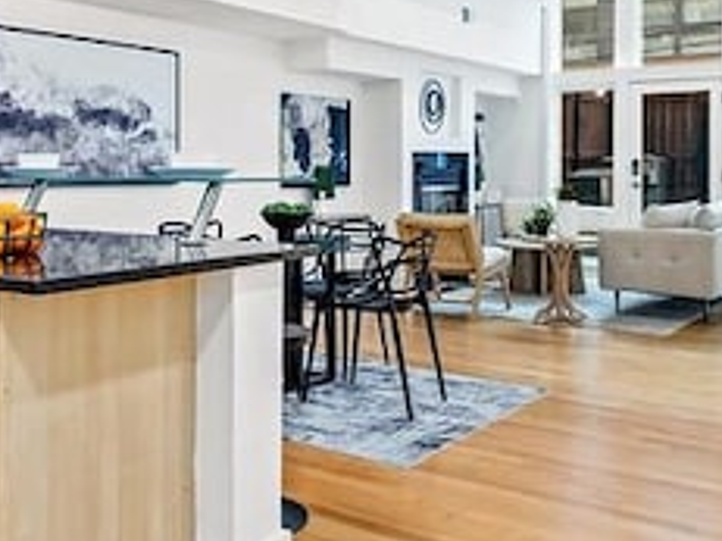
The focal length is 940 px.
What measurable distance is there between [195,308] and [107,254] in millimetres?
262

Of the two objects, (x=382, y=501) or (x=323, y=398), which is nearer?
(x=382, y=501)

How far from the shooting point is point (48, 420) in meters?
2.01

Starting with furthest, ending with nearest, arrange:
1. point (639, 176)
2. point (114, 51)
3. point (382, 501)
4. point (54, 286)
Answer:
point (639, 176)
point (114, 51)
point (382, 501)
point (54, 286)

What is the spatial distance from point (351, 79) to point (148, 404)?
6.33 metres

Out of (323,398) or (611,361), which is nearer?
(323,398)

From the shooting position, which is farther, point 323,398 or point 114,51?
point 114,51

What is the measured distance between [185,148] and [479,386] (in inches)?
103

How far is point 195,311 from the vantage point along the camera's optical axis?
7.84 feet

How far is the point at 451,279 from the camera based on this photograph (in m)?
7.51

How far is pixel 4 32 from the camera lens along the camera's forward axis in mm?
4863

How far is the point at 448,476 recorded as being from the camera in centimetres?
362

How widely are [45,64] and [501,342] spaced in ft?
10.9

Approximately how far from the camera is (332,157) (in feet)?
26.5

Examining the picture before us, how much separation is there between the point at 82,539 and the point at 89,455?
0.19 metres

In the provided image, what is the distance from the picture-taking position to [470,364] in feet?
18.3

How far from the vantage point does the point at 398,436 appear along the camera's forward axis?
4.09m

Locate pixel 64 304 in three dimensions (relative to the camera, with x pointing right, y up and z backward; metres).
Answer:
(-0.65, -0.07, -2.01)

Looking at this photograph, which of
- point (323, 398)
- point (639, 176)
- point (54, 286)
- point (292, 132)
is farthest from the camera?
point (639, 176)

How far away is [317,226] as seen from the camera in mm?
5512

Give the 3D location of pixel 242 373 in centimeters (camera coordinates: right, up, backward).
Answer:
(-31, -25, -238)

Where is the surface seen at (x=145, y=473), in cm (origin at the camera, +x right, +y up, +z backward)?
(-53, -49, -229)

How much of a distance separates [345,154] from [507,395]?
3897mm
